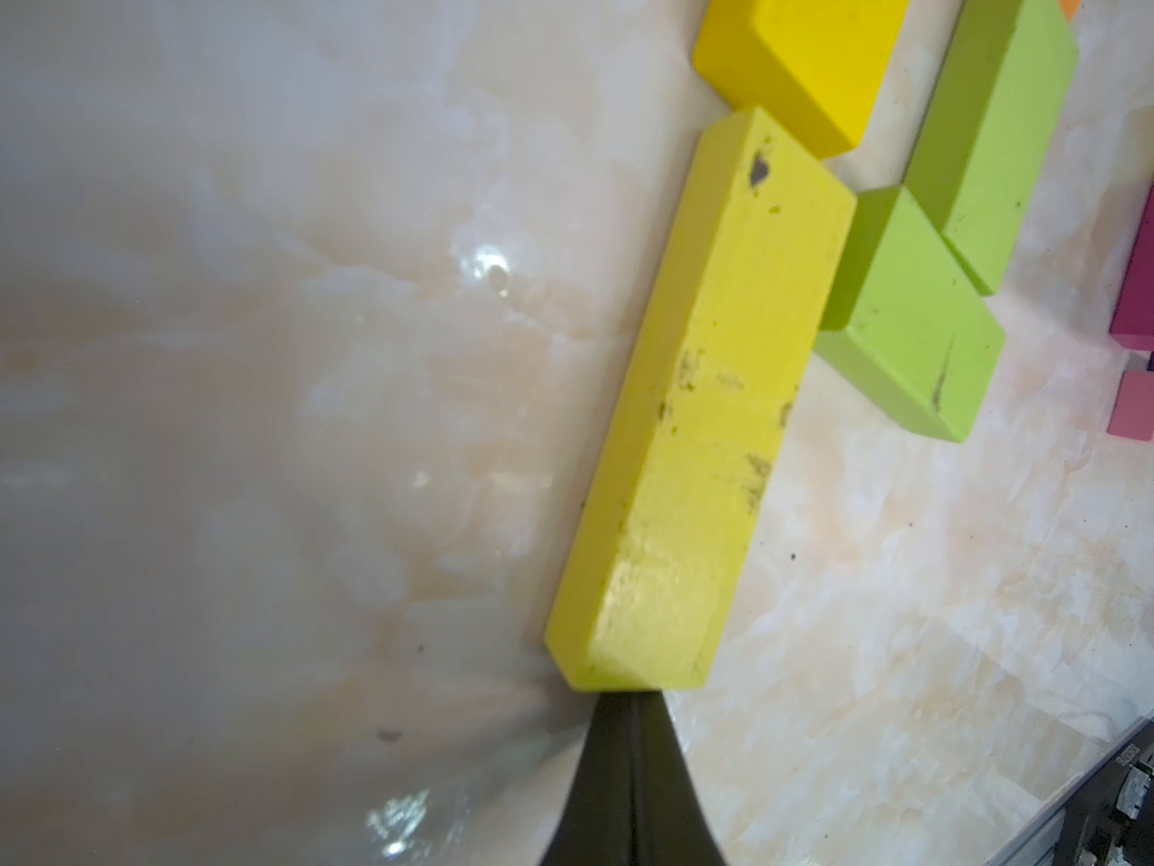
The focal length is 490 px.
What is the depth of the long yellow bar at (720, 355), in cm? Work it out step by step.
Real size ~ 8.3 cm
Opposite edges: (615, 689), (790, 135)
Size in pixels = sqrt((790 - 615)**2 + (689 - 135)**2) = 581 px
Depth = focal length * real size / size in pixels = 490 * 8.3 / 581 = 7.0 cm
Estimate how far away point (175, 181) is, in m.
0.052
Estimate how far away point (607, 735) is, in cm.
7.5
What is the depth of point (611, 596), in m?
0.072
